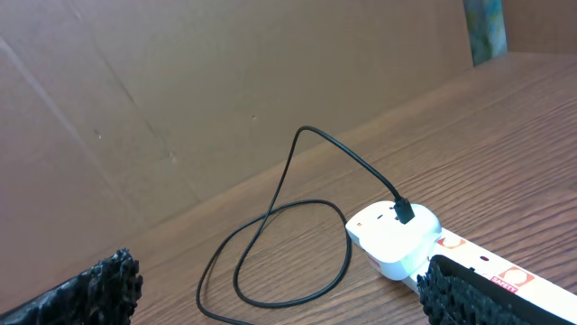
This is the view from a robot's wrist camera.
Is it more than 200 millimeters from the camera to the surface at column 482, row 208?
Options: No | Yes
Yes
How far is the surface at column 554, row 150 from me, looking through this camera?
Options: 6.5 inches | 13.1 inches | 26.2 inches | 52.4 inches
13.1 inches
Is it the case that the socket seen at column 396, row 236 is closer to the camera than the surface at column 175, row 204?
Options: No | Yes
Yes
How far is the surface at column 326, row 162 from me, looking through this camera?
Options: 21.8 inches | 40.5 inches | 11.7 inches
21.8 inches
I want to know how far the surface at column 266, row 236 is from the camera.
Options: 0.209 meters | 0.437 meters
0.437 meters
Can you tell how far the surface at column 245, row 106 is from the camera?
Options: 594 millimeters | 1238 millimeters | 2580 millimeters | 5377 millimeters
594 millimeters
